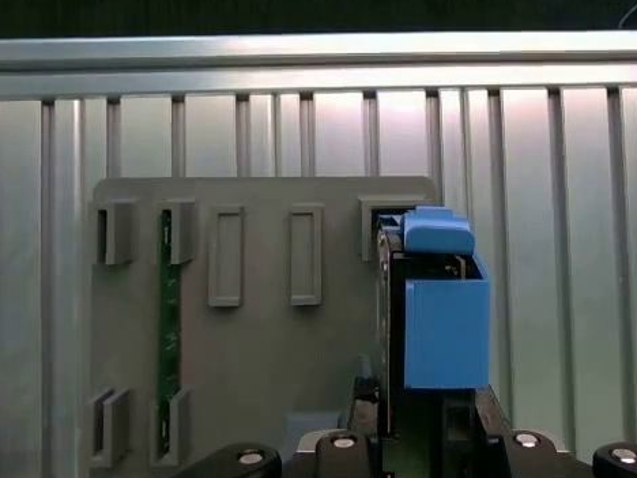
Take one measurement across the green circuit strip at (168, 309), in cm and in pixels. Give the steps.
True span ≈ 13.2 cm
Endpoints: (167, 451), (170, 213)
Apparent span = √((170 - 167)² + (451 - 213)²) = 238 px
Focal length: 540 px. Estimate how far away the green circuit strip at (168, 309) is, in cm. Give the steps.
Depth = focal length × true span / apparent span = 540 × 13.2 / 238 = 29.9 cm
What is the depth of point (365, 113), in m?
0.34
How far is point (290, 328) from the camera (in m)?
0.32
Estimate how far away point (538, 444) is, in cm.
10.9
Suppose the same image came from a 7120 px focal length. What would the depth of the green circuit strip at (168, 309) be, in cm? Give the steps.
Depth = focal length × true span / apparent span = 7120 × 13.2 / 238 = 394.9 cm
